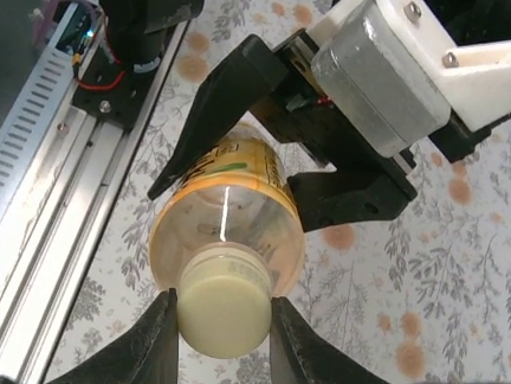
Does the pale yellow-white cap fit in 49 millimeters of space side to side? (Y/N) Y
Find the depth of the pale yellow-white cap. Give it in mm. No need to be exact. 135
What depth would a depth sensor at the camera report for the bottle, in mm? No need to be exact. 170
